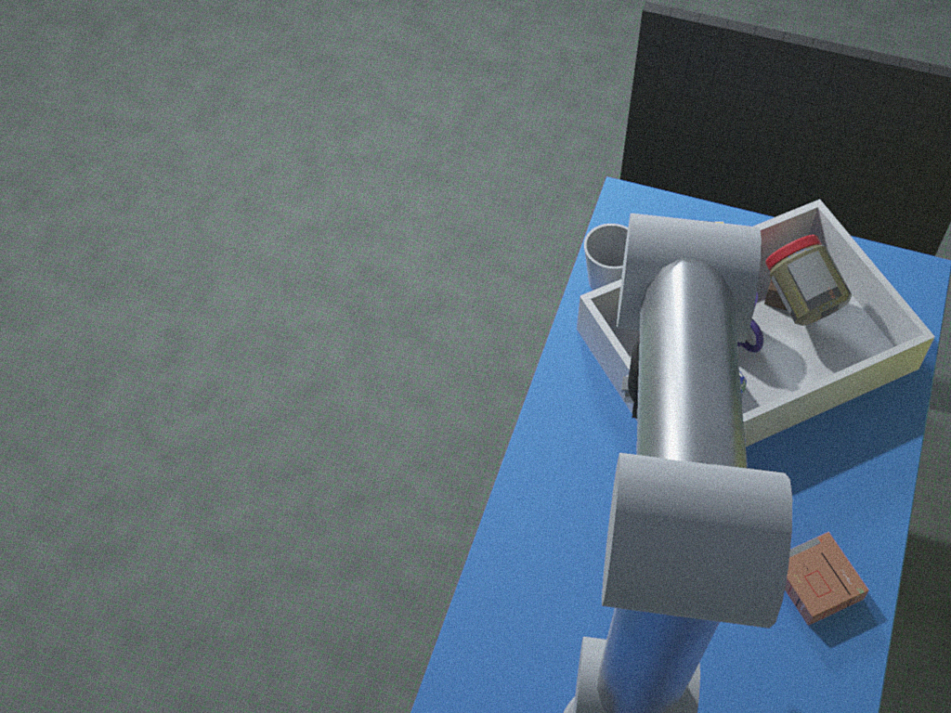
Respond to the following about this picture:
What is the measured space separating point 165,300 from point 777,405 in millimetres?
1394

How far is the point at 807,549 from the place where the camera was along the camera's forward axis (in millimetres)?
1590

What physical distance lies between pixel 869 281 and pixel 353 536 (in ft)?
3.323

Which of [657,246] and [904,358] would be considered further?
[904,358]

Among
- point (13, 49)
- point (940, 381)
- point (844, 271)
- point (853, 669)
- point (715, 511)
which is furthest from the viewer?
point (13, 49)

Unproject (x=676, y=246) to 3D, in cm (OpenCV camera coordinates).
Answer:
(18.0, -9.8, 117.9)

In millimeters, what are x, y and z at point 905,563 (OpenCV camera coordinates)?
(746, 360, 2292)

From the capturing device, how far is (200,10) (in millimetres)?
3088

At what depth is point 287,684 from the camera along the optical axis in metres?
2.171

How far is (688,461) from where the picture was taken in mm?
939

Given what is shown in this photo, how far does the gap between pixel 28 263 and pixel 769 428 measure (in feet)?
5.361

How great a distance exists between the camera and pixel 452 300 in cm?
261.3

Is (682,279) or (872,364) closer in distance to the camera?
(682,279)

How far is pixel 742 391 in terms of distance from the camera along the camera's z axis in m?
1.697

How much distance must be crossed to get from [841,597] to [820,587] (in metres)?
0.027

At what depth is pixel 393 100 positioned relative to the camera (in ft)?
9.587

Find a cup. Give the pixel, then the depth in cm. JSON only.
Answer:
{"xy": [605, 252], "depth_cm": 184.3}

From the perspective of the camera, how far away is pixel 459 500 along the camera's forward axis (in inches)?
92.99
